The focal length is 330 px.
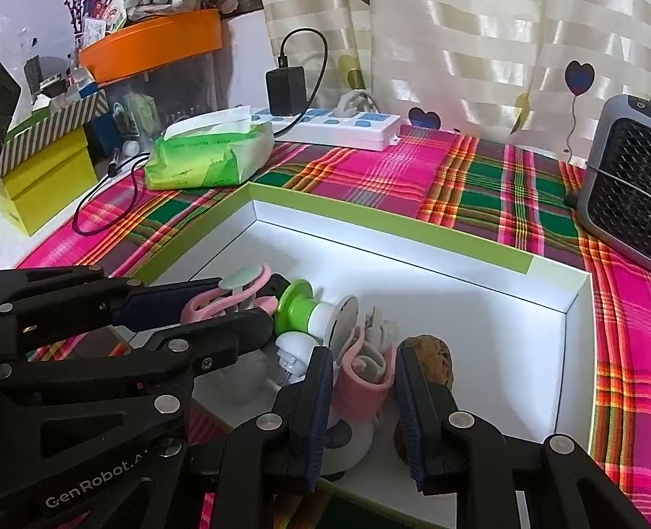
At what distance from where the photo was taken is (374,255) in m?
0.219

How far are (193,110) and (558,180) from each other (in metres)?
0.568

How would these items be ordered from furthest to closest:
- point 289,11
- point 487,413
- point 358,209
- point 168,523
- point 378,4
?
point 289,11 → point 378,4 → point 358,209 → point 487,413 → point 168,523

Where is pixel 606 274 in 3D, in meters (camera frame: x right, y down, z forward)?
(0.213, 0.006, 0.188)

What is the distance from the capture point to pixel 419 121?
425 mm

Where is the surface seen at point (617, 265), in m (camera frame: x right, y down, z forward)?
(0.236, -0.001, 0.194)

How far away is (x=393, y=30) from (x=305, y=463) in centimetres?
44.1

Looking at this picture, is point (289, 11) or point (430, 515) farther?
point (289, 11)

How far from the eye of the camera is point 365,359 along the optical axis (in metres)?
0.121

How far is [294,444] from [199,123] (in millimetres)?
337

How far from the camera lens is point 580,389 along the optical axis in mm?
108

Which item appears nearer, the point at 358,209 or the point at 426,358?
the point at 426,358

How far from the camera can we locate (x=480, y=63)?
32.2 centimetres

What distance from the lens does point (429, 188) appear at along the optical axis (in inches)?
11.48

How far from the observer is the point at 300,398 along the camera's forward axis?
0.090 meters

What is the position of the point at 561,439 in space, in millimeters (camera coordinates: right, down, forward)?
(56, 43, 57)

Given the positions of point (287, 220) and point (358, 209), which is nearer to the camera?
point (358, 209)

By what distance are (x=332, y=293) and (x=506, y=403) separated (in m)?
0.116

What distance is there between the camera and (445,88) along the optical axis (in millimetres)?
369

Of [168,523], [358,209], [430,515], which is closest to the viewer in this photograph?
[168,523]

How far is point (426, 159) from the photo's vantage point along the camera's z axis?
0.344m

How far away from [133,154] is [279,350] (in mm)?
490

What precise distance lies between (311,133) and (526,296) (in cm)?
31.3
